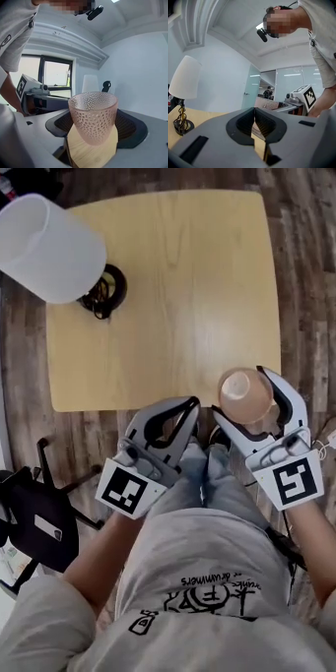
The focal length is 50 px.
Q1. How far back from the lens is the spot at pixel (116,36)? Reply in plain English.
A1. I'd estimate 4.2 feet.

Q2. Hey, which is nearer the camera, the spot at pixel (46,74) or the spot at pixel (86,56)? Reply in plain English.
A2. The spot at pixel (46,74) is closer to the camera.

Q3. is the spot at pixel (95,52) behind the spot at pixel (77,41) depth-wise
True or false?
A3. True.

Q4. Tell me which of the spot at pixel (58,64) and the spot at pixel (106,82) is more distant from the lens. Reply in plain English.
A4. The spot at pixel (58,64), it's more distant.

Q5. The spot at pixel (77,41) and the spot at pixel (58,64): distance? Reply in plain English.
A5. 3.0 feet

